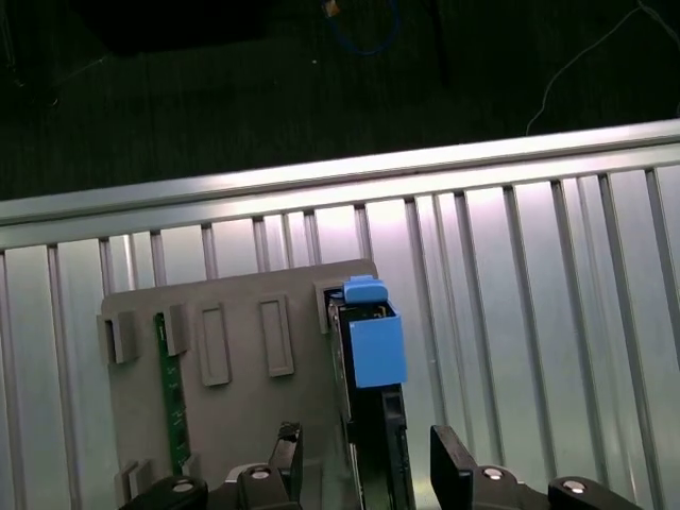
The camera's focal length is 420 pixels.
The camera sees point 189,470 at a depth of 11.3 inches.
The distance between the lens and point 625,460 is 12.7 inches.
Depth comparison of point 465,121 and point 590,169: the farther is point 465,121.
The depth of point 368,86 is 45.2 inches.
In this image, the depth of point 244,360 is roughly 12.1 inches.
